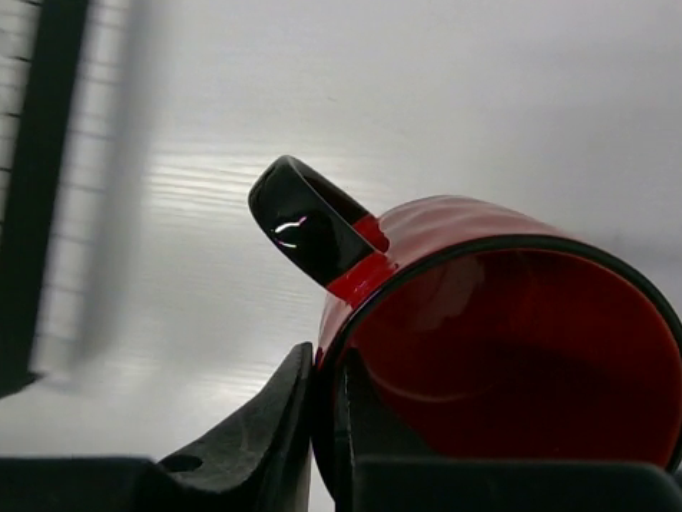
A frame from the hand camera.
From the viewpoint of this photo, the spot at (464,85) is 31.4 centimetres away.
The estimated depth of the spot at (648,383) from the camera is 14.5 centimetres.
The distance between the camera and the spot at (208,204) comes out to 34.6 centimetres.
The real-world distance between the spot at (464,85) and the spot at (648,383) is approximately 21.2 centimetres.
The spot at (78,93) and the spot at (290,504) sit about 35.0 centimetres from each other.
